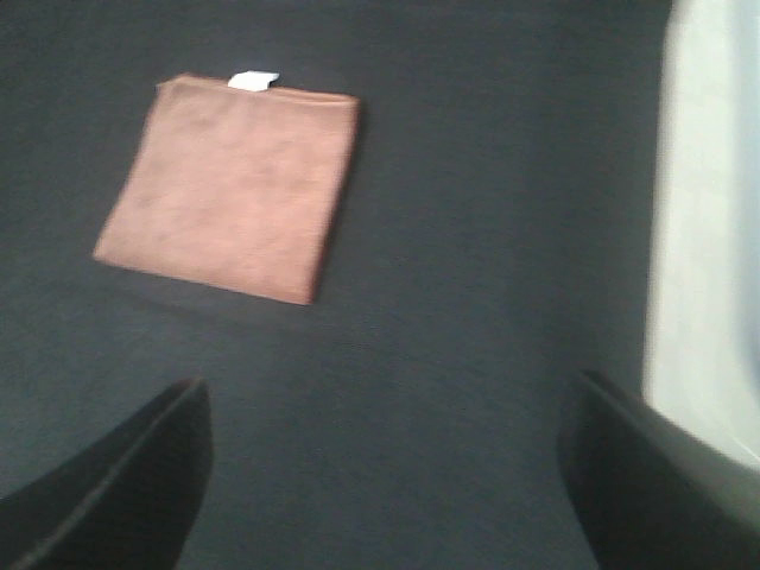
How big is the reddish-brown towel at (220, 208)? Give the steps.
Real size ≈ 15.9 cm
Edges: (205, 283), (246, 90)
Size in the image = √((246 − 205)² + (283 − 90)²) = 197 px
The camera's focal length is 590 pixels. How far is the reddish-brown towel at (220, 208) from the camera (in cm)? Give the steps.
Distance = focal length × real size ÷ size in the image = 590 × 15.9 ÷ 197 = 47.6 cm
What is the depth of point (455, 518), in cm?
37.5
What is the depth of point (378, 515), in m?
0.38
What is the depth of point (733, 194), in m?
0.40
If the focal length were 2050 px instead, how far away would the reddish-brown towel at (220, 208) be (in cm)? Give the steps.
Distance = focal length × real size ÷ size in the image = 2050 × 15.9 ÷ 197 = 165.5 cm
